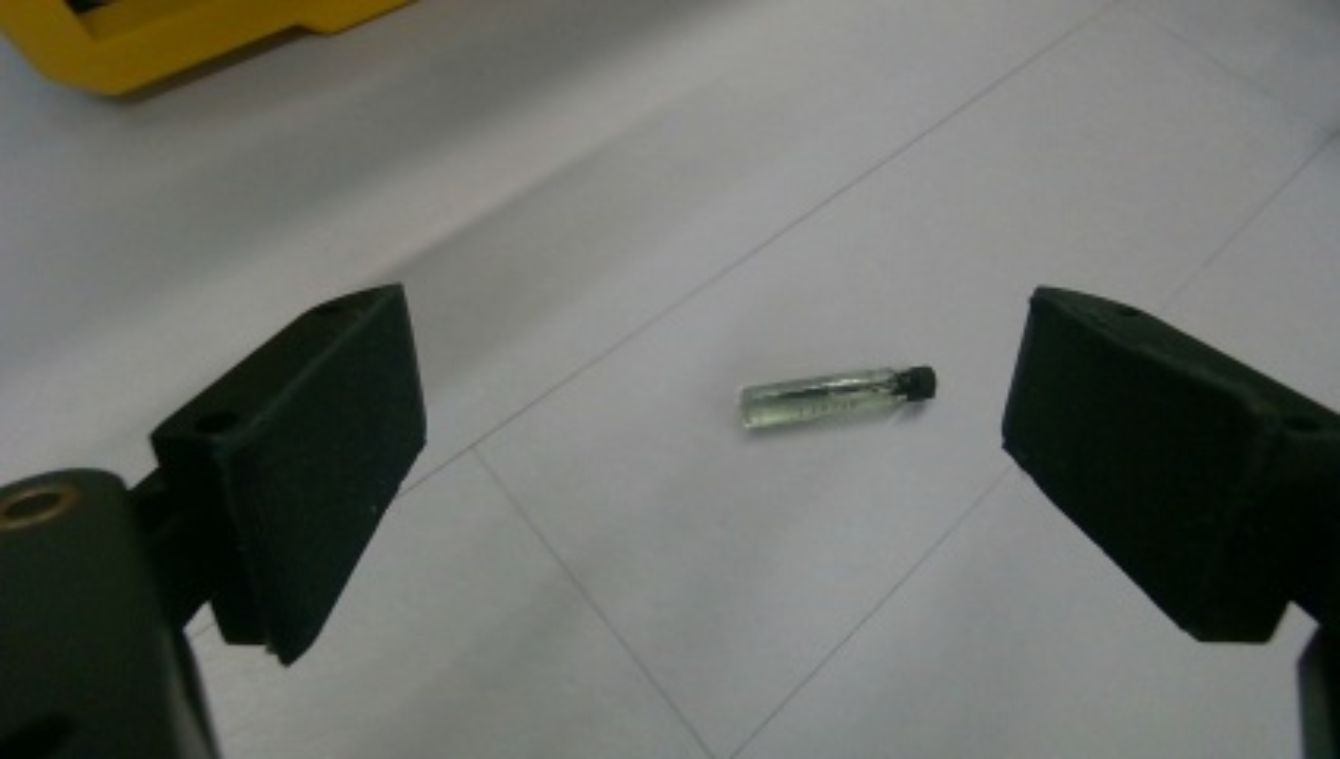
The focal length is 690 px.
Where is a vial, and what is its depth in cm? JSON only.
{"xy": [810, 400], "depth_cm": 17.6}
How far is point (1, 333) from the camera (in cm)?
17.7
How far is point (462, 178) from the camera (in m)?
0.211
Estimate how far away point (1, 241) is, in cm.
18.9
